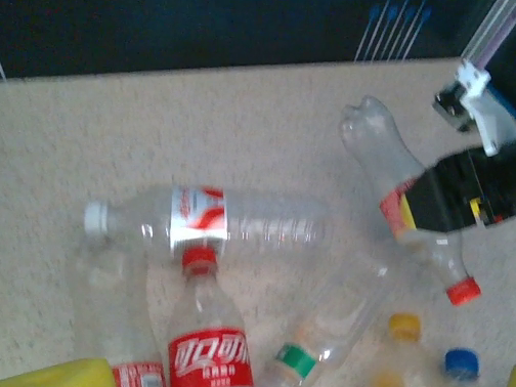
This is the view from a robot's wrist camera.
Question: If a robot used the white cap at pixel (97, 218)'s position as its estimate of where the red-label bottle at pixel (209, 370) is, which way would that estimate be off in the image, right or left?
Answer: left

Question: Suppose the white cap at pixel (97, 218) gets flicked horizontally so it crosses the whole picture before leaving. Does it go right or left?
Answer: right

